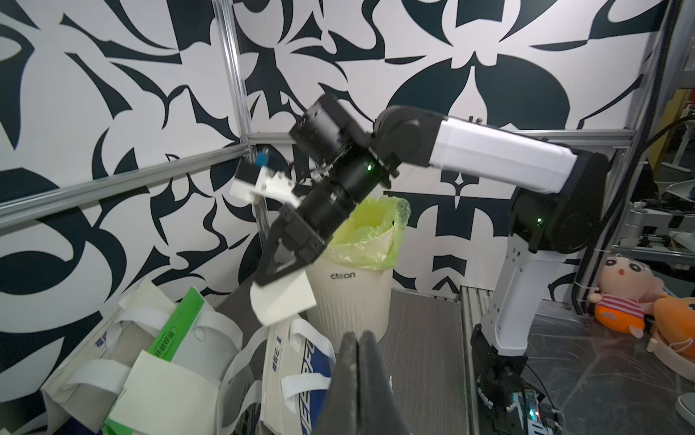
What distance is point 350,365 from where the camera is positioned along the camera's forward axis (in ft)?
0.246

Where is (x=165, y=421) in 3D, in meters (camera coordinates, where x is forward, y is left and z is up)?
(0.280, 0.217, -0.228)

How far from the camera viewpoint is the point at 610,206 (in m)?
0.554

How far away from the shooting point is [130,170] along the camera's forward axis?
0.528 meters

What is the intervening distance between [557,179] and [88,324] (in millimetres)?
841

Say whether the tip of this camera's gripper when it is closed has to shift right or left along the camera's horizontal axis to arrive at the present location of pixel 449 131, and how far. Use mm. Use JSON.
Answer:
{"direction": "right", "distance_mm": 106}

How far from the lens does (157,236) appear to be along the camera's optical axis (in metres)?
0.598

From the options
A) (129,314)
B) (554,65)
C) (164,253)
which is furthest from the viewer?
(164,253)

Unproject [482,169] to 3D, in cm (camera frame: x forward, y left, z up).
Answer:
(28.8, -15.2, 4.4)

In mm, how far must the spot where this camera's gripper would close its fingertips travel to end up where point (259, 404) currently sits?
280

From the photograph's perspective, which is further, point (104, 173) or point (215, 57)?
point (215, 57)

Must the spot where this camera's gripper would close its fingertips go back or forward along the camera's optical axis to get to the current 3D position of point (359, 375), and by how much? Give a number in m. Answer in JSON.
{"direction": "back", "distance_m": 0.024}

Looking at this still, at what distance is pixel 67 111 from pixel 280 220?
1.606ft

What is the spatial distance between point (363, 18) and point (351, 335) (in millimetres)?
716

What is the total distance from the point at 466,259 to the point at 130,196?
2.912ft

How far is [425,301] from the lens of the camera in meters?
0.744

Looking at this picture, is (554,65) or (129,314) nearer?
(129,314)

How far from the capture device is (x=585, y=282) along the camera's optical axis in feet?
2.077

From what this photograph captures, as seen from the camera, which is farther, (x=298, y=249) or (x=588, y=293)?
(x=588, y=293)

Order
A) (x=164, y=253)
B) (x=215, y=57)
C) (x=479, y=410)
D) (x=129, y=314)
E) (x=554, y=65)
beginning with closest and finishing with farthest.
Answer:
(x=129, y=314) → (x=479, y=410) → (x=554, y=65) → (x=164, y=253) → (x=215, y=57)

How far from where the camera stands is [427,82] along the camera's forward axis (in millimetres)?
615

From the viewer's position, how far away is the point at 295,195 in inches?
12.41

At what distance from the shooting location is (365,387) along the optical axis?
0.067 meters

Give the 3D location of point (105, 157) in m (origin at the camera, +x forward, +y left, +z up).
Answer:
(0.486, 0.500, 0.098)

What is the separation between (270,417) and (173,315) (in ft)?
0.681

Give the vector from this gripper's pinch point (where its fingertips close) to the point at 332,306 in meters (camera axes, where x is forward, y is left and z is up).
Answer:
(0.435, 0.048, -0.148)

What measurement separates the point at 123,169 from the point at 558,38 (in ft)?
3.142
